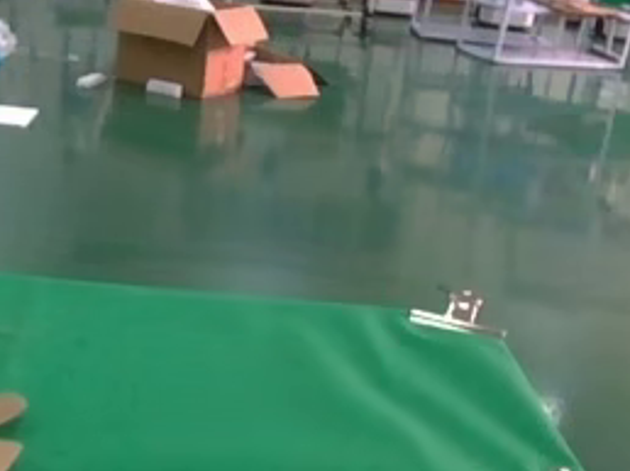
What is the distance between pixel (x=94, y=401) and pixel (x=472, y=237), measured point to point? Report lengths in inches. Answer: About 107.8 in
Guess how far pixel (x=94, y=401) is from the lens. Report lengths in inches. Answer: About 24.5 in
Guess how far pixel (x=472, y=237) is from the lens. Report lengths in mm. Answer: About 3281 mm
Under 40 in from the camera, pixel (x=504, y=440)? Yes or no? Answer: Yes
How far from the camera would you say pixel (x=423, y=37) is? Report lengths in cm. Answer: About 641.6 cm
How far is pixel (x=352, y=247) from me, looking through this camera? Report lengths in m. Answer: About 3.039 m
